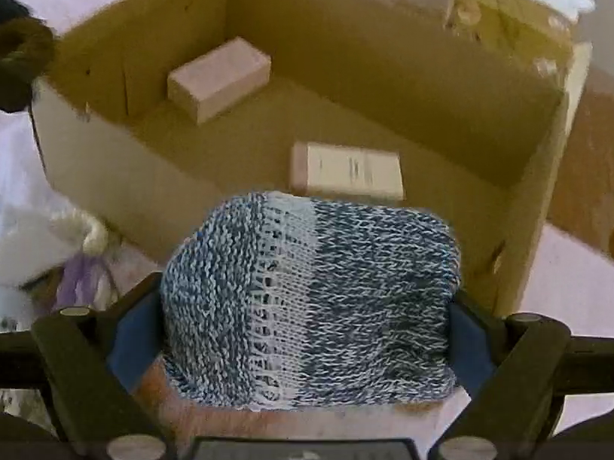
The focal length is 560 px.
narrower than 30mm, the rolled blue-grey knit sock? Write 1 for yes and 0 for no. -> 0
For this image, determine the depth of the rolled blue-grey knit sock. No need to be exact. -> Its depth is about 117mm.
